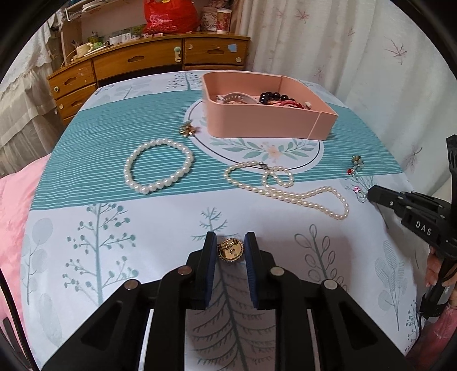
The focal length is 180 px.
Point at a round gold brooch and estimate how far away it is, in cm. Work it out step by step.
Location: (230, 251)
Opposite edges: (228, 238), (234, 261)
Span in pixels = √((234 − 228)² + (261 − 238)²) = 24 px
True span ≈ 1.8 cm
Distance = focal length × true span ÷ span in pixels = 180 × 1.8 ÷ 24 = 13.5 cm
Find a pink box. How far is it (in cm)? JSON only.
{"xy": [265, 114], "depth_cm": 18.1}
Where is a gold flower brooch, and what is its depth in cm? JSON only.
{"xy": [188, 130], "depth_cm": 19.5}
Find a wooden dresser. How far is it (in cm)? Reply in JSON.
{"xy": [148, 62], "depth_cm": 64.2}
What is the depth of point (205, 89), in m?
0.18
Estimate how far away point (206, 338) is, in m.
0.09
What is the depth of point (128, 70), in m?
0.64
